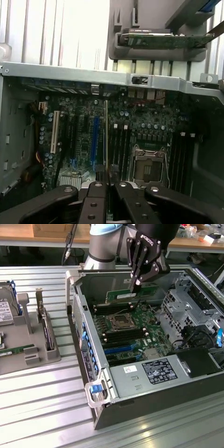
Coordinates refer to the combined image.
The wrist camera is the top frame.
Given the point at (54, 171) and the point at (65, 212), the farther one from the lens is the point at (54, 171).
In camera coordinates, the point at (21, 53) has a depth of 380 mm.
Measured from the camera, the point at (27, 183) is 300 mm away.
